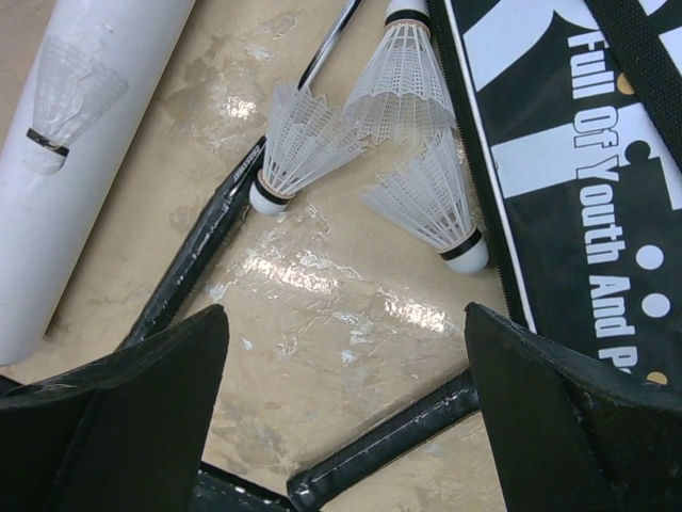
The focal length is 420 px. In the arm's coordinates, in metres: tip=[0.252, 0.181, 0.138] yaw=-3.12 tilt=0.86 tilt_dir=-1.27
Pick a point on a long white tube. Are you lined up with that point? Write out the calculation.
Long white tube: pixel (126, 37)
Spot straight below the gripper: (406, 278)
Error right in the picture: about -0.160 m
Error up in the picture: about 0.146 m
Picture right, in the arm's axes = (cos(yaw), sin(yaw)) = (cos(-3.12), sin(-3.12)) = (-1.000, -0.022)
Picture up, in the arm's axes = (-sin(yaw), cos(yaw)) = (0.022, -1.000)
Move = error right * picture right + error up * picture up = -0.160 * (-1.000, -0.022) + 0.146 * (0.022, -1.000) = (0.163, -0.142) m
Goal = tip + move = (0.252, 0.181) + (0.163, -0.142) = (0.415, 0.039) m
Distance to move = sqrt(0.163^2 + (-0.142)^2) = 0.216 m
Lined up (within 0.02 m)? 0.216 >= 0.02, so no
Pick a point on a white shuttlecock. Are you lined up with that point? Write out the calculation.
White shuttlecock: pixel (77, 90)
Spot straight below the gripper: (406, 278)
Error right in the picture: about -0.192 m
Error up in the picture: about 0.116 m
Picture right, in the arm's axes = (cos(yaw), sin(yaw)) = (cos(-3.12), sin(-3.12)) = (-1.000, -0.022)
Picture up, in the arm's axes = (-sin(yaw), cos(yaw)) = (0.022, -1.000)
Move = error right * picture right + error up * picture up = -0.192 * (-1.000, -0.022) + 0.116 * (0.022, -1.000) = (0.195, -0.112) m
Goal = tip + move = (0.252, 0.181) + (0.195, -0.112) = (0.447, 0.069) m
Distance to move = sqrt(0.195^2 + (-0.112)^2) = 0.225 m
Lined up (within 0.02 m)? 0.225 >= 0.02, so no
